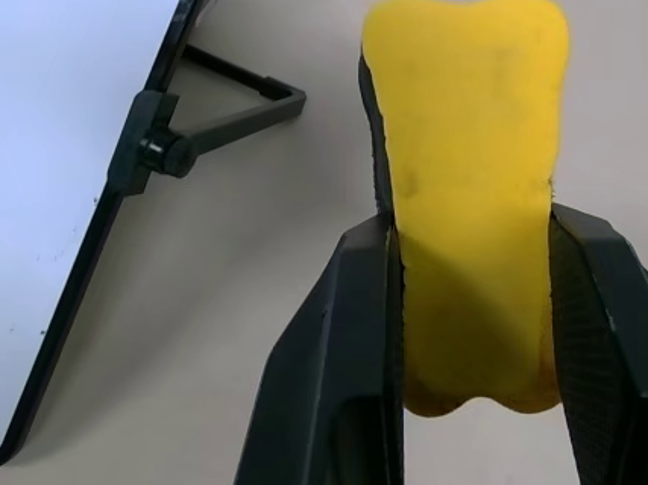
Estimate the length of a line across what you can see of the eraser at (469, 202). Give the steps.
Actual size ≈ 6.1 cm
Edges: (464, 2), (475, 397)
Apparent size = √((475 - 464)² + (397 - 2)²) = 395 px
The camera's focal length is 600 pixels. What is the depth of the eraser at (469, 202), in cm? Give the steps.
Depth = focal length × actual size / apparent size = 600 × 6.1 / 395 = 9.3 cm
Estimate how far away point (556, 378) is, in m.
0.090
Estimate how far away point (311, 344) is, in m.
0.068
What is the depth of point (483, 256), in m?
0.090
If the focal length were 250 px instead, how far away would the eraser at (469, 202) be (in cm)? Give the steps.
Depth = focal length × actual size / apparent size = 250 × 6.1 / 395 = 3.9 cm
